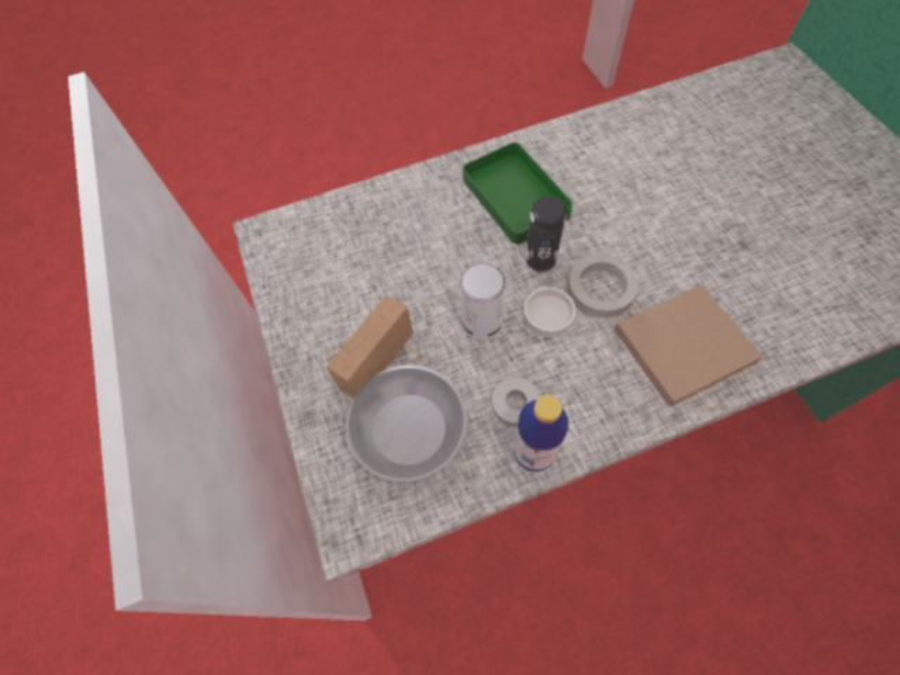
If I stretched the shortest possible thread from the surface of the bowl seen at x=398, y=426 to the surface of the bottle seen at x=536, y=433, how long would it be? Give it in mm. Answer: 68 mm
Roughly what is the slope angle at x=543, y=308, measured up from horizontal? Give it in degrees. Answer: 0 degrees
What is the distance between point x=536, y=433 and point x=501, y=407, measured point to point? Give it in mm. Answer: 148 mm
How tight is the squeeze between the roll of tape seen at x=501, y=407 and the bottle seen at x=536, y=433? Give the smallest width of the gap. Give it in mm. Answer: 8 mm
